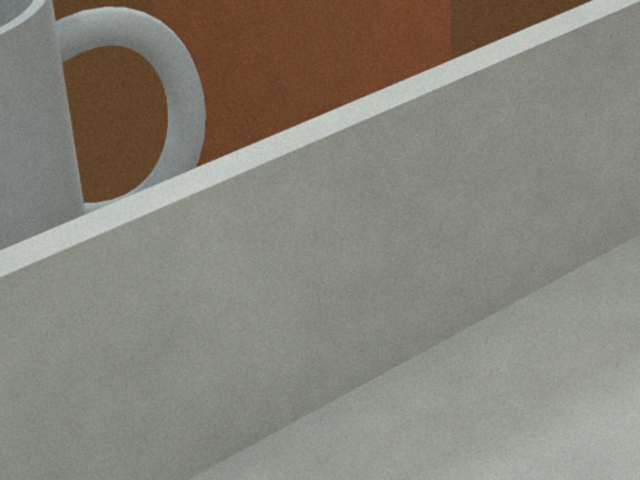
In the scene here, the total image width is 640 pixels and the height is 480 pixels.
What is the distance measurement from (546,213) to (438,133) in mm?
53

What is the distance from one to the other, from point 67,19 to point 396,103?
0.092 metres

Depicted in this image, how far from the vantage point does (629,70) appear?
1.382 ft

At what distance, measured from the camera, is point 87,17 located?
16.01 inches

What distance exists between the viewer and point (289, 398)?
15.13 inches

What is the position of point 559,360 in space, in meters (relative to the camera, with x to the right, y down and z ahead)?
(0.060, 0.030, 0.404)

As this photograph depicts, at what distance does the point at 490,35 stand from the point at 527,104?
2312 millimetres

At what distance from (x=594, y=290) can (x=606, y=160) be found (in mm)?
35

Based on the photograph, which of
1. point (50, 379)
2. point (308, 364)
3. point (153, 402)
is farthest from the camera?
point (308, 364)

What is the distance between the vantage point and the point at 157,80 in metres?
2.606

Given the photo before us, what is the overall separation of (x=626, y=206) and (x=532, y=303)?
42mm

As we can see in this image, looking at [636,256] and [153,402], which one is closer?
[153,402]

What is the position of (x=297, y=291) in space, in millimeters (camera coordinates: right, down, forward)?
(-5, 12, 372)

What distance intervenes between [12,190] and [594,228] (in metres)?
0.157

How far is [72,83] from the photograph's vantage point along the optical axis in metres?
2.615

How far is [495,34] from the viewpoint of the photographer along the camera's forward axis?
268.2cm

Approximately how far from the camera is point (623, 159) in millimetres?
434

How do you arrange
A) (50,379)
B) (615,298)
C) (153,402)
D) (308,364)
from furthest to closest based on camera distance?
(615,298), (308,364), (153,402), (50,379)

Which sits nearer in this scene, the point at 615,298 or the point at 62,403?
the point at 62,403

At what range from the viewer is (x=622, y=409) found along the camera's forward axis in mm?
385

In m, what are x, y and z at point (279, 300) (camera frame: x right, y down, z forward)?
(-0.009, 0.014, 0.369)

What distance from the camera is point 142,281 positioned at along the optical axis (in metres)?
0.341
